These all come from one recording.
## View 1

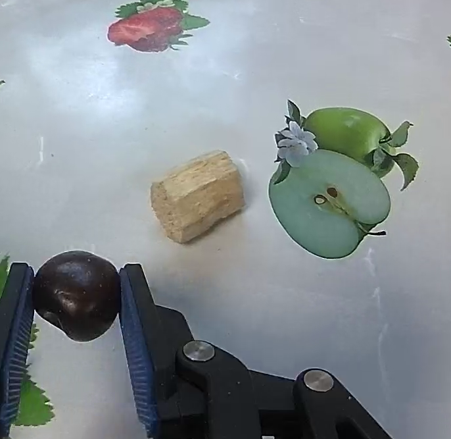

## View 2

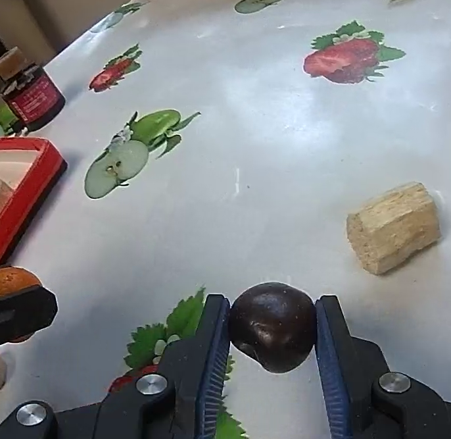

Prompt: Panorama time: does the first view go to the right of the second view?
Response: Yes

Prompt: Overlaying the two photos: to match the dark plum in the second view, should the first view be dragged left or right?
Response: Right

